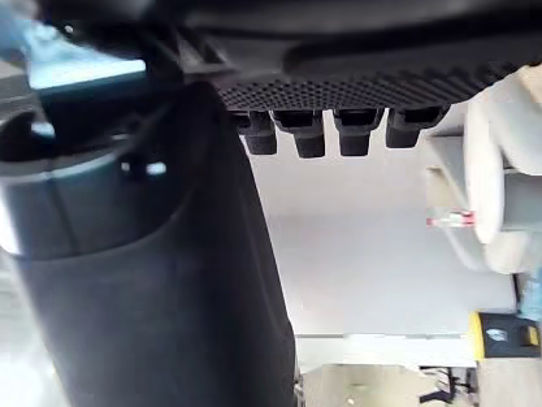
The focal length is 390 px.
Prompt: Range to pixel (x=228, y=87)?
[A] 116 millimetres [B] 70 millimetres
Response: [B] 70 millimetres

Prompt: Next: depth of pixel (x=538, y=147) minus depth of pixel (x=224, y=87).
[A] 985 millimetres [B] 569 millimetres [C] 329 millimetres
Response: [A] 985 millimetres

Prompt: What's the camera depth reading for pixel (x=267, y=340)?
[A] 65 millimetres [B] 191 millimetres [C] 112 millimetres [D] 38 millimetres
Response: [A] 65 millimetres

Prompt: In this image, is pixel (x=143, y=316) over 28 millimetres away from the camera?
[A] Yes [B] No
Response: [A] Yes

